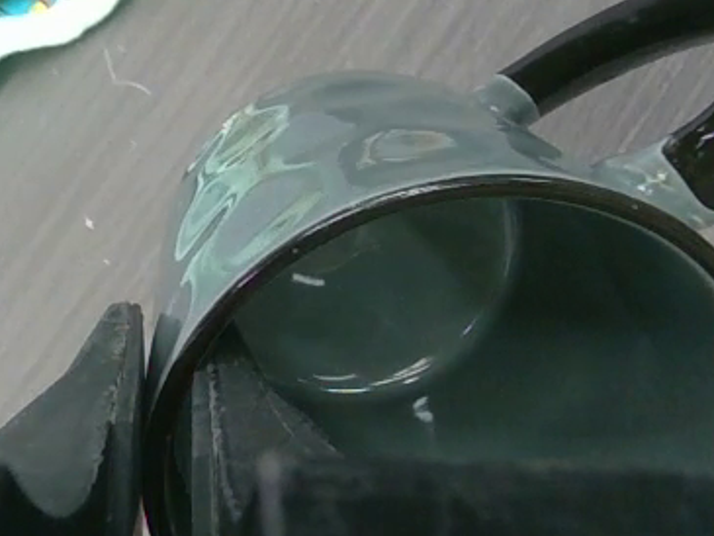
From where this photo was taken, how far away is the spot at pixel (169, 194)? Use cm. Approximately 40.9 centimetres.
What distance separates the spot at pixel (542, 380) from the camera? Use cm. Approximately 16.8 centimetres.
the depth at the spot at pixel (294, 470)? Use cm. Approximately 3.5 centimetres.
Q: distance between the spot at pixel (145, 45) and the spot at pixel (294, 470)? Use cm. Approximately 45.9 centimetres.
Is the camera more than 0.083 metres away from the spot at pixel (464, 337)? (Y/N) Y.
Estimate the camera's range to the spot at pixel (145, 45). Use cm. Approximately 45.9 centimetres.
